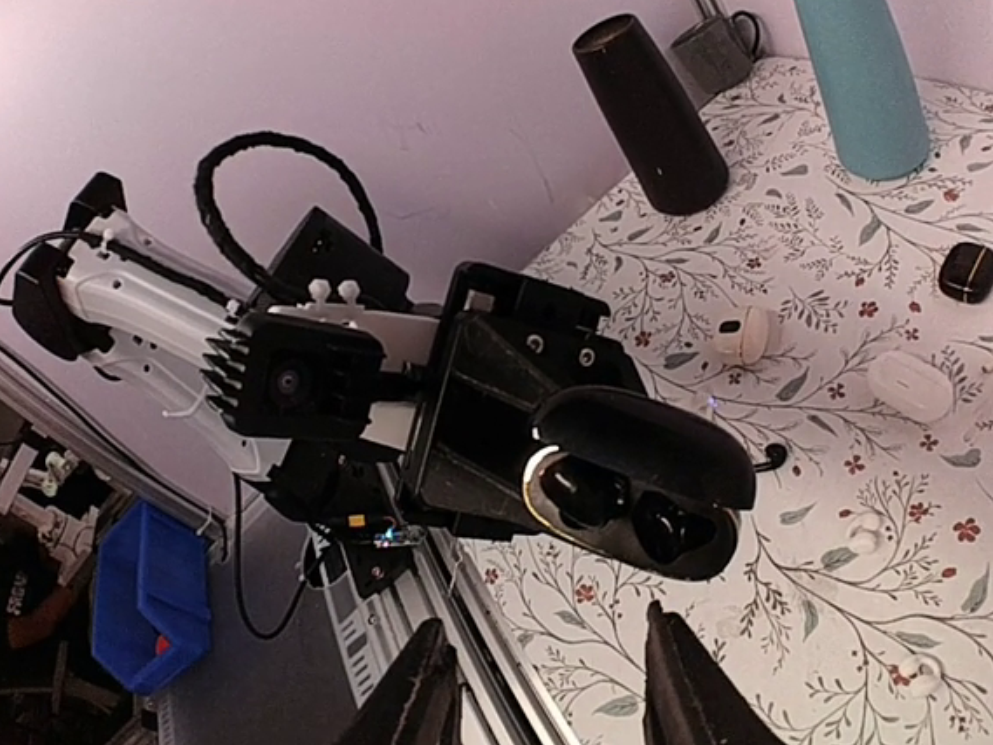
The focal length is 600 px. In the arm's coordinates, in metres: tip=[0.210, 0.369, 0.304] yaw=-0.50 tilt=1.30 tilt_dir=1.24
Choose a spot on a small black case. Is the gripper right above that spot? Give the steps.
Small black case: pixel (967, 274)
Going straight down, the gripper lands at: (814, 738)
Gap right in the picture ~ 0.210 m
Gap up in the picture ~ 0.262 m
Picture right, in the arm's axes = (cos(yaw), sin(yaw)) = (cos(-0.50), sin(-0.50)) = (0.878, -0.479)
Picture up, in the arm's axes = (-sin(yaw), cos(yaw)) = (0.479, 0.878)
Move = gap right * picture right + gap up * picture up = 0.210 * (0.878, -0.479) + 0.262 * (0.479, 0.878) = (0.310, 0.129) m
Target = tip + move = (0.210, 0.369) + (0.310, 0.129) = (0.520, 0.498) m
Distance to move = sqrt(0.310**2 + 0.129**2) = 0.336 m
Lined up (within 0.02 m)? 0.336 >= 0.02, so no
